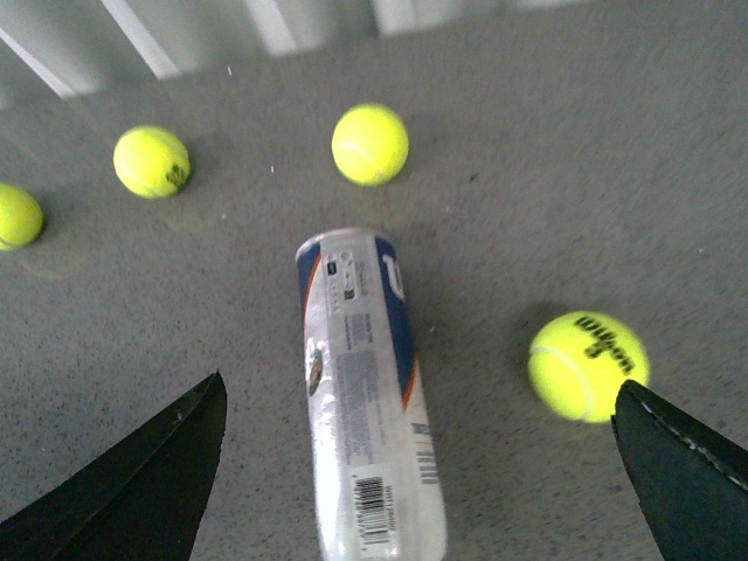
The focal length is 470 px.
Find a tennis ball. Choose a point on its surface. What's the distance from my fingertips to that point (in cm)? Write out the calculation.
Where the fingertips would meet: at (411, 390), depth: about 10.0 cm
Tennis ball: at (586, 353), depth: about 26.3 cm
Ahead = object depth - fingertip depth = 26.3 - 10.0 = 16.3 cm
Right of the fingertips: about 11.2 cm
Down from the fingertips: about 1.6 cm
Distance = sqrt(ahead^2 + right^2 + down^2) = sqrt(16.3^2 + 11.2^2 + 1.6^2) = 19.8 cm
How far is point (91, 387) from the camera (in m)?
0.397
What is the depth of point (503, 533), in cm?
28.7
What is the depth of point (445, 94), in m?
0.473
